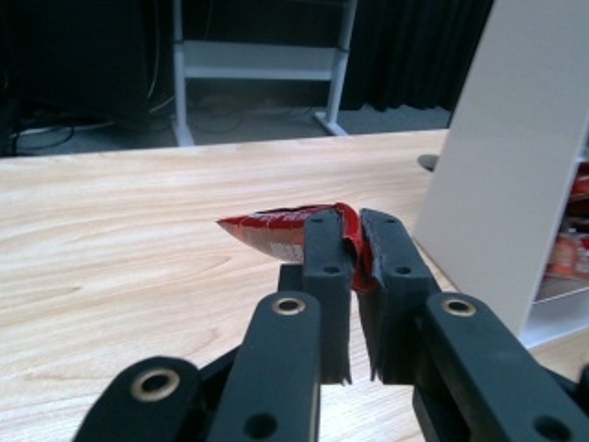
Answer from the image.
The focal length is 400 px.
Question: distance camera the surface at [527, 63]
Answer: About 22.0 centimeters

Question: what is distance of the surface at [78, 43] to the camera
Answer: About 138.4 centimeters

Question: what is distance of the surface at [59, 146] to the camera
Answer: About 155.3 centimeters

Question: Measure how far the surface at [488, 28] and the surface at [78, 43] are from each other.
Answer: About 150.9 centimeters

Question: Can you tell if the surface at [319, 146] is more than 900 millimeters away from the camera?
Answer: No

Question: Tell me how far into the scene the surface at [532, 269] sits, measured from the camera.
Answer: About 23.4 centimeters

